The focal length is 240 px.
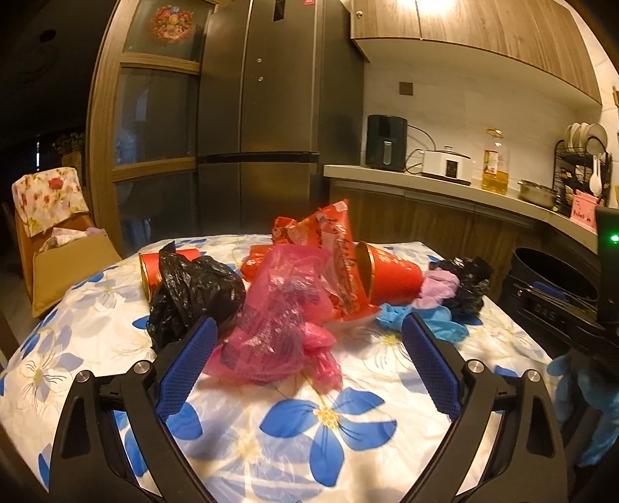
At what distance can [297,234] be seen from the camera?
0.945 ft

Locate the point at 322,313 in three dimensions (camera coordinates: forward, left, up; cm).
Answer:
(19.2, -1.2, -5.0)

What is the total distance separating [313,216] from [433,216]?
29.13 inches

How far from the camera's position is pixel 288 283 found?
6.96 inches

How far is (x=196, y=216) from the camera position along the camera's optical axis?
4.244 feet

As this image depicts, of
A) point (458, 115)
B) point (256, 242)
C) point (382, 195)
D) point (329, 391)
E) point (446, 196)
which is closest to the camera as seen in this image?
point (329, 391)

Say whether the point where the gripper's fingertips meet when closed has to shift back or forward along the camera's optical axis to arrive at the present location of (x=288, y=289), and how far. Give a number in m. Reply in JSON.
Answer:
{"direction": "forward", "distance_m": 0.043}

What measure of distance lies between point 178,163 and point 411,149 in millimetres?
1327

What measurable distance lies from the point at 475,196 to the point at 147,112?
5.015 ft

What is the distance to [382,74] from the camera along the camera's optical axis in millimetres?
1135

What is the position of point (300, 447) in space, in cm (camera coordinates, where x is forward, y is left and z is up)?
(12.8, 0.5, -13.8)

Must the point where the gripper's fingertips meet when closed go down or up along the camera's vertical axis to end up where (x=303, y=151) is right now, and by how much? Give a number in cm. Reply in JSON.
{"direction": "up", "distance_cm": 42.0}

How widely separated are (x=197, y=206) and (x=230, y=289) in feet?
4.083

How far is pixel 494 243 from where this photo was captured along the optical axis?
2.387ft

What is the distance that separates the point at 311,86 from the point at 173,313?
891 millimetres

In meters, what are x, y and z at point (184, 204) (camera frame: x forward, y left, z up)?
(1.240, 0.717, 0.279)

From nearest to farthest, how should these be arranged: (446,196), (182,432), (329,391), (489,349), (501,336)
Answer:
(182,432), (329,391), (489,349), (501,336), (446,196)

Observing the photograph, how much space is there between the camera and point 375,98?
121.5 centimetres

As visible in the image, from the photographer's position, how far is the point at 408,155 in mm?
1219

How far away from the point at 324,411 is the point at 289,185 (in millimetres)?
869

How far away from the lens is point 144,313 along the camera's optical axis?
23.2 cm

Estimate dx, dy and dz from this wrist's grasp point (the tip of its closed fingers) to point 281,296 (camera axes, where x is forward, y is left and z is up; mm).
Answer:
(35, 18, 4)

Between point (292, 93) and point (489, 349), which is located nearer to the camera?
point (489, 349)

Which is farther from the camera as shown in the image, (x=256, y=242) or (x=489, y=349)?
(x=256, y=242)

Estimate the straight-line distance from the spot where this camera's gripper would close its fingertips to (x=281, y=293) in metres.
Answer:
0.041

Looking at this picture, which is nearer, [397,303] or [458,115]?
[397,303]

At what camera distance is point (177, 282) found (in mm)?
180
